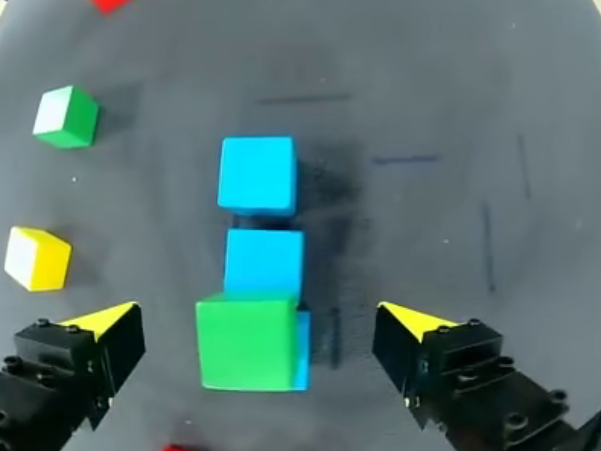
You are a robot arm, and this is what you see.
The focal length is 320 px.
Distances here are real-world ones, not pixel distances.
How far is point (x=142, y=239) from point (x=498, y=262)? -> about 19.2 cm
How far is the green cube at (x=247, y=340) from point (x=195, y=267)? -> about 7.4 cm
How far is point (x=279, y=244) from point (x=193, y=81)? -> about 11.3 cm
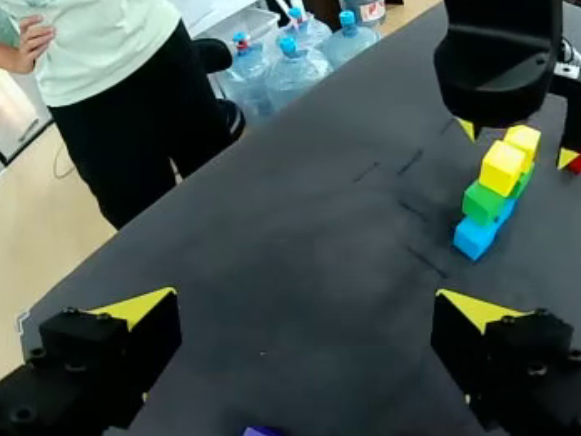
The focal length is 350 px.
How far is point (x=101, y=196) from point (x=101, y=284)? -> about 35.2 cm
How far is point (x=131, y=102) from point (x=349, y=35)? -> about 97.0 cm
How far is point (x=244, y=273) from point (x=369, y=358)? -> about 15.8 cm
